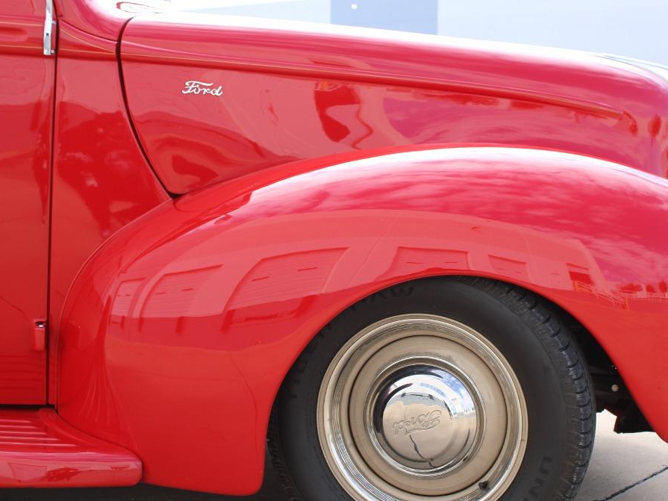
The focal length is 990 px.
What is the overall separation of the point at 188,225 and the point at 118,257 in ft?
0.63

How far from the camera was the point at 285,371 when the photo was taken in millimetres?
2305

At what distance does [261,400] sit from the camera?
231 cm

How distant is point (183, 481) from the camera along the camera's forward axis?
2.38 m

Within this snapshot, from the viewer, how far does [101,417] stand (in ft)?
7.90

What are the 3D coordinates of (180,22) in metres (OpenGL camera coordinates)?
(-0.41, 0.62, -2.73)

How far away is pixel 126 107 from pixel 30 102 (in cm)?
24

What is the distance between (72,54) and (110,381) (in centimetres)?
85

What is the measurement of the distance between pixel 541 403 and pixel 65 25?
154 cm

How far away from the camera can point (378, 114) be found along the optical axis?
268cm

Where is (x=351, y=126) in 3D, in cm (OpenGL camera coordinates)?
(5, 33, -268)

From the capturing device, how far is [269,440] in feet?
8.03

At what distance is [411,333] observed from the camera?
238 cm

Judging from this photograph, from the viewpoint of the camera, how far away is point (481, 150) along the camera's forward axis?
2483 mm

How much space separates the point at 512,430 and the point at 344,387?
1.37 ft

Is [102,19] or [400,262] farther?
[102,19]

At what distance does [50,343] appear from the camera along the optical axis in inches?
103

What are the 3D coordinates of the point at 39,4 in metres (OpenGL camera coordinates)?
(-0.76, 0.63, -2.63)

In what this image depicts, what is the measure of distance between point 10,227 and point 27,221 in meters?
0.05

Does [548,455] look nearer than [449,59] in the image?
Yes
